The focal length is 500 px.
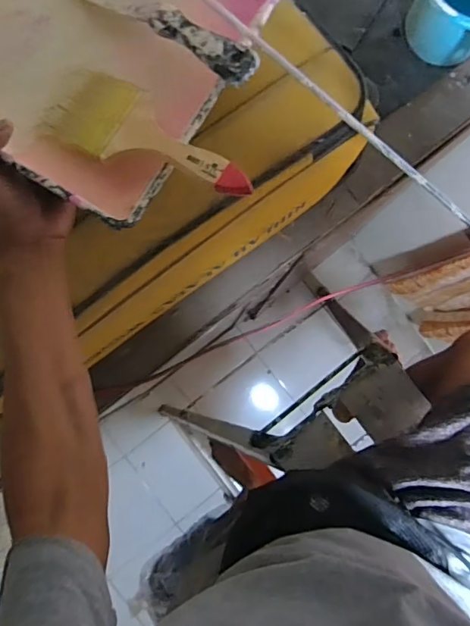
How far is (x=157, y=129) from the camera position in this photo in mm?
390

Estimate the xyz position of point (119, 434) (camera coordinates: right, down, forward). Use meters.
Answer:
(-0.581, 0.612, 2.500)

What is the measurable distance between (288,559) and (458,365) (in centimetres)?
41.7

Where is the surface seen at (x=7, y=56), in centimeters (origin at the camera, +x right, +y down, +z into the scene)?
(-19.5, -22.0, 42.6)

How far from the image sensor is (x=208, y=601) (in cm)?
38.0

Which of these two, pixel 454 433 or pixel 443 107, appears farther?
pixel 443 107

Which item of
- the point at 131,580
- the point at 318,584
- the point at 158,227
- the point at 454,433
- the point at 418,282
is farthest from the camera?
the point at 131,580

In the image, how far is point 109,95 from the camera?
404mm

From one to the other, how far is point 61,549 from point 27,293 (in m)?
0.193

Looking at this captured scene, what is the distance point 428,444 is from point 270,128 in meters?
0.418

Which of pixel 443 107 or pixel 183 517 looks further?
pixel 183 517

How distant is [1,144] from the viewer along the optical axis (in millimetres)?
370

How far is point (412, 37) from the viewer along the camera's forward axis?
772mm

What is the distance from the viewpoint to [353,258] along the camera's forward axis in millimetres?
2527

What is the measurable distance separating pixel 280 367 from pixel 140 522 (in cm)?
105.5

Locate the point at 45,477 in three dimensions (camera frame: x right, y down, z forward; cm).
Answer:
(-13.7, 11.9, 36.0)

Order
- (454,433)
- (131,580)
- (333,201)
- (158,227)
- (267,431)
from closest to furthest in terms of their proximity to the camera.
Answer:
(158,227) → (454,433) → (333,201) → (267,431) → (131,580)

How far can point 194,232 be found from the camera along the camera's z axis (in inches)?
20.27

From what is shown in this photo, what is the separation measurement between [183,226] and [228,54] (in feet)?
0.561

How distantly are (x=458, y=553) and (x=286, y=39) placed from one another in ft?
1.831

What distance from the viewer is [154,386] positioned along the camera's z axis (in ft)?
8.012

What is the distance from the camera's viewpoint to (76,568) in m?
0.317

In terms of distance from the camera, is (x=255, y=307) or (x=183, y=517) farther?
(x=183, y=517)
